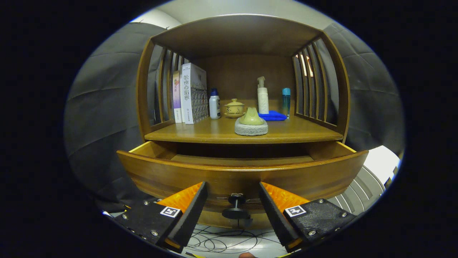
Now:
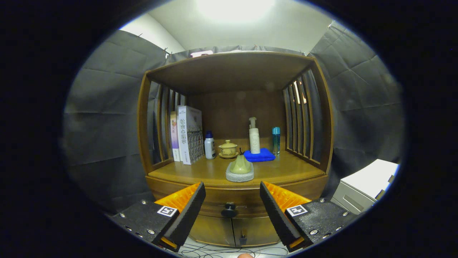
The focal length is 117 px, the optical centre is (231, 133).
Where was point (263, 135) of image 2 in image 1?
[271, 97]
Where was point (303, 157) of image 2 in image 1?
[316, 120]
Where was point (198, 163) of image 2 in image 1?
[201, 123]
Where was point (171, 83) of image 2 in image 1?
[175, 46]
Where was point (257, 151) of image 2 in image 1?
[266, 111]
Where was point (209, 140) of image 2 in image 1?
[215, 98]
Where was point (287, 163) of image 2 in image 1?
[300, 124]
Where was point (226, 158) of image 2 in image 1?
[232, 118]
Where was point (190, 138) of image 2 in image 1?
[194, 95]
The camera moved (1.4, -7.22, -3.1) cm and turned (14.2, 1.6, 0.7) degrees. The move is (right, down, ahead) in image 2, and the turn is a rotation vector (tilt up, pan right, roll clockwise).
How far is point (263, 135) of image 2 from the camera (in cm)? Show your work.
Match in image 1: (271, 97)
Lens distortion: too large to triangulate
Depth by eye ≈ 58.6 cm
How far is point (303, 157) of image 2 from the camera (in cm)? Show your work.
Match in image 1: (316, 120)
Lens distortion: too large to triangulate
Depth by eye ≈ 37.0 cm
